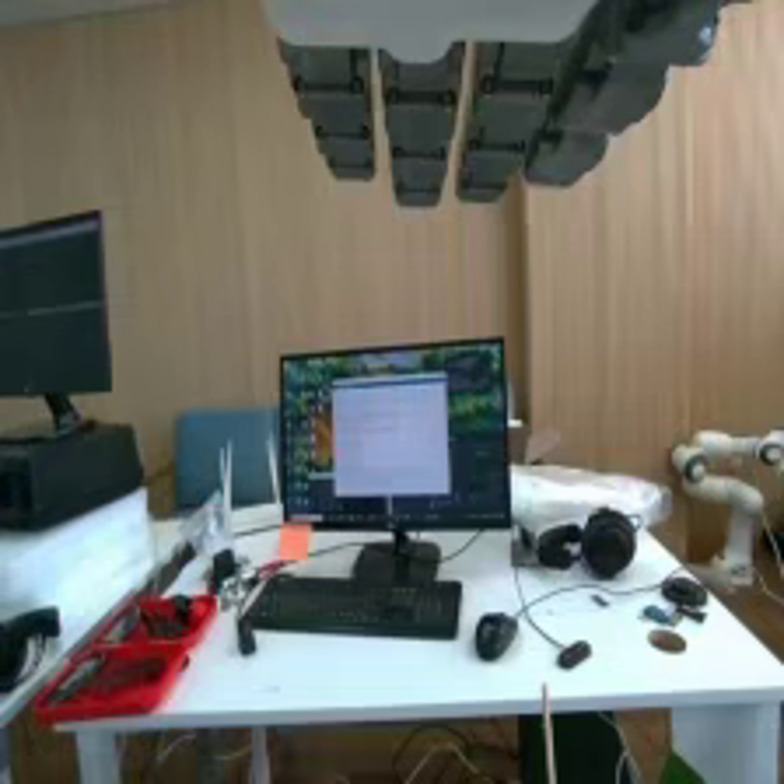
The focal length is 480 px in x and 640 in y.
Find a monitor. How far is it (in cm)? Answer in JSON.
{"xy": [393, 439], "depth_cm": 112.9}
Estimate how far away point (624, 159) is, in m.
2.515
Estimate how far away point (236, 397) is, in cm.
283.4
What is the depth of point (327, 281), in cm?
276.5
